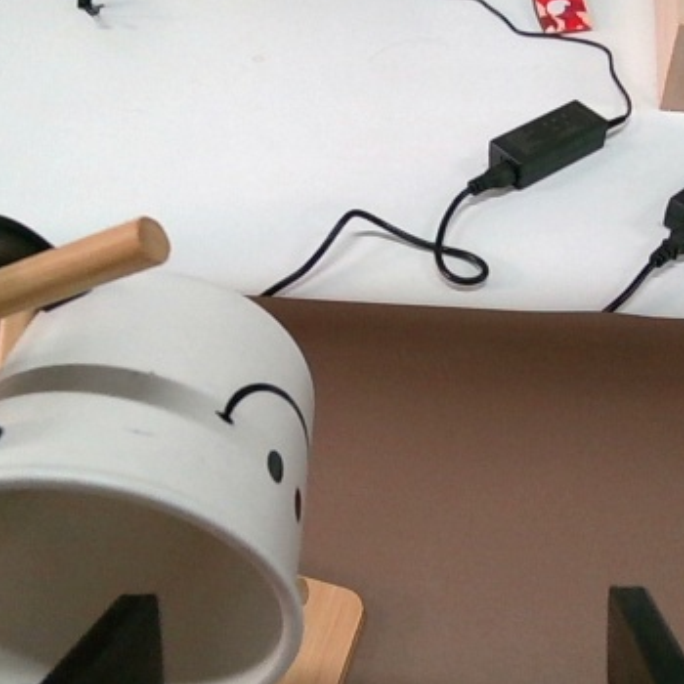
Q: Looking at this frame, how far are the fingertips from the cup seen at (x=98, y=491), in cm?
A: That's about 6.5 centimeters.
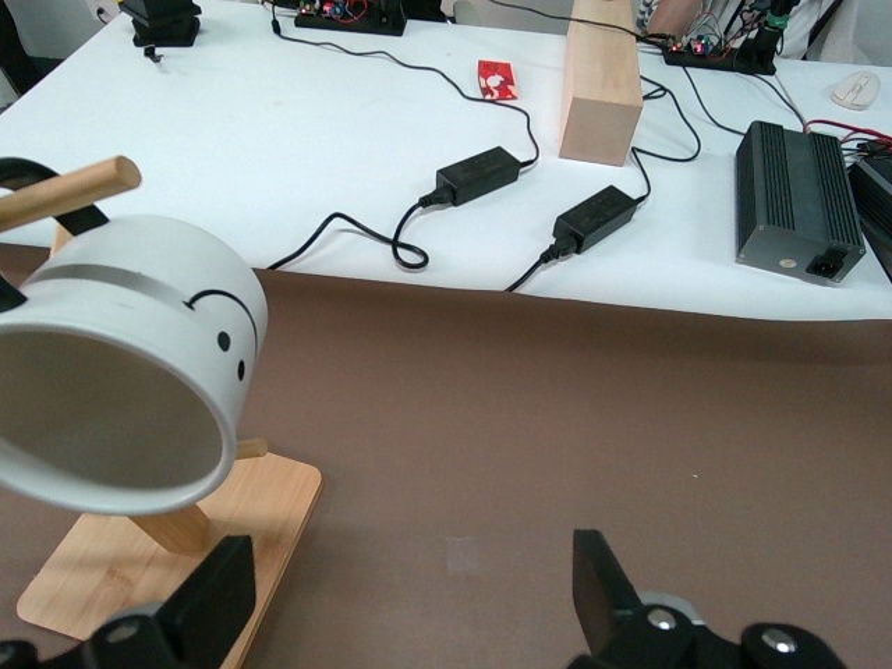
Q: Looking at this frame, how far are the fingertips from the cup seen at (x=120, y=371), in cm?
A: That's about 15.2 centimeters.
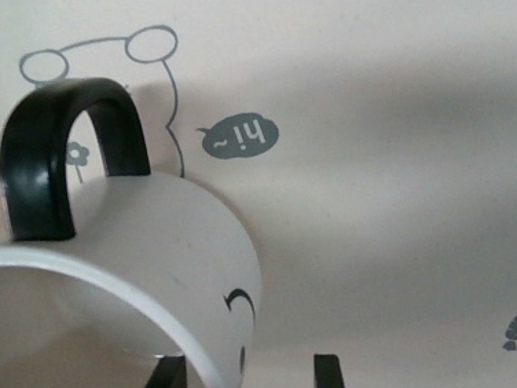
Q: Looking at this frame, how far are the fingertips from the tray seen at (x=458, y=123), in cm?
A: That's about 11.3 centimeters.
